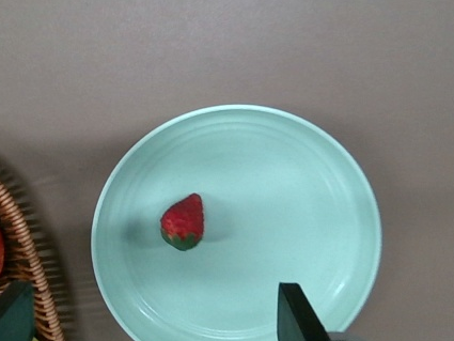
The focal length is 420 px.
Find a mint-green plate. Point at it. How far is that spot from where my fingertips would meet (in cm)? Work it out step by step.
Where the fingertips would meet: at (156, 291), depth ≈ 16.4 cm
Mint-green plate: at (292, 213), depth ≈ 29.9 cm
Ahead = object depth − fingertip depth = 29.9 − 16.4 = 13.5 cm
Right of the fingertips ≈ 8.9 cm
Down from the fingertips ≈ -0.6 cm
Total distance = √(ahead² + right² + down²) = √(13.5² + 8.9² + (-0.6)²) = 16.2 cm
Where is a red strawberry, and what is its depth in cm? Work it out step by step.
Location: (183, 220)
Opposite edges: (182, 200), (182, 250)
Size in pixels = 250 − 200 = 50 px
Actual size ≈ 3.3 cm
Depth = focal length × actual size ÷ size in pixels = 420 × 3.3 ÷ 50 = 27.7 cm
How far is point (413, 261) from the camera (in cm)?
31.0
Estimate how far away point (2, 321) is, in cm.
12.4
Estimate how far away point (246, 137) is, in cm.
28.9
